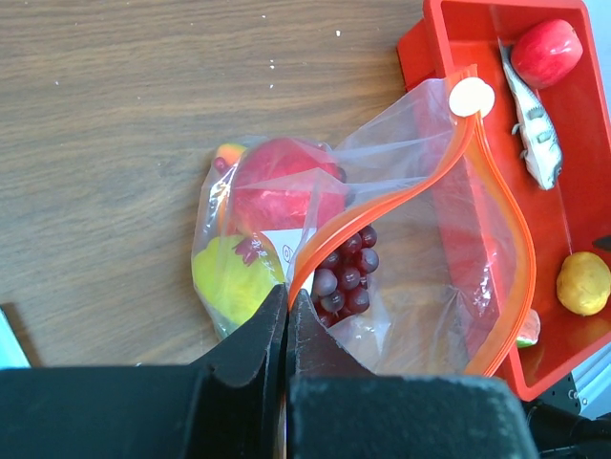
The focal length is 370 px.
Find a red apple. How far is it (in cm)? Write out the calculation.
Pixel: (546, 53)
Opposite edges: (526, 32), (567, 73)
Size in pixels = sqrt((567 - 526)^2 + (73 - 32)^2) = 58 px
Real size: about 7.6 cm
Depth = focal length * real size / size in pixels = 370 * 7.6 / 58 = 48.5 cm
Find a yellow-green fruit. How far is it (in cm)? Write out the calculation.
Pixel: (584, 277)
Opposite edges: (583, 251), (583, 315)
Size in pixels = 315 - 251 = 64 px
Real size: about 8.9 cm
Depth = focal length * real size / size in pixels = 370 * 8.9 / 64 = 51.5 cm
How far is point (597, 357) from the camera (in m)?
0.573
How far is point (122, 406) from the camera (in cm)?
3.1
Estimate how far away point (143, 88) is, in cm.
31.5
